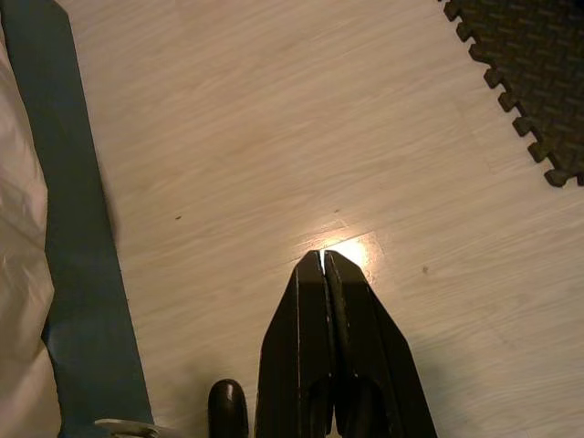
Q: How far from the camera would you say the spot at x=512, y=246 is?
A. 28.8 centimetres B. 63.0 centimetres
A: B
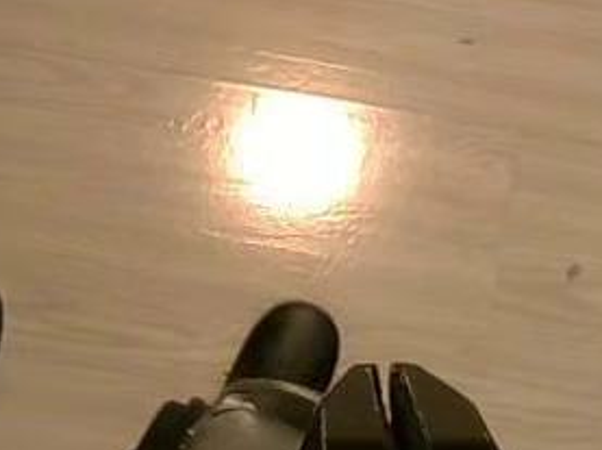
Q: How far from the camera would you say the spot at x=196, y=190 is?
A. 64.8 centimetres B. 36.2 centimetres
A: A
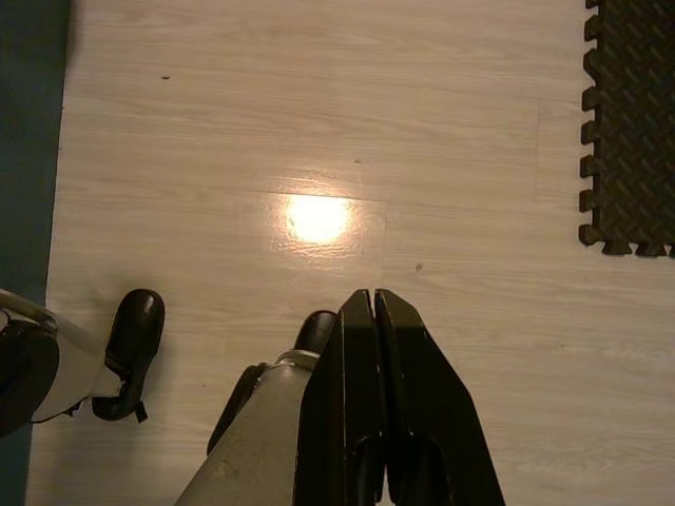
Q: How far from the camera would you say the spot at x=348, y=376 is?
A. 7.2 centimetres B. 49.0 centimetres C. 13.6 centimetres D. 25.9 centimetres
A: A
